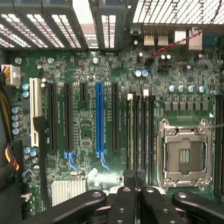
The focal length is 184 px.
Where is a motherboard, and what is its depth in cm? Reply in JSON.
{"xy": [88, 70], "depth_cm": 24.4}
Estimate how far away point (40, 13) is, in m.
0.14
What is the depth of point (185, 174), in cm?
25.4
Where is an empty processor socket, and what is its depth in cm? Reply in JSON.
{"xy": [184, 157], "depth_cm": 25.3}
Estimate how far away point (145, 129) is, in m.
0.25
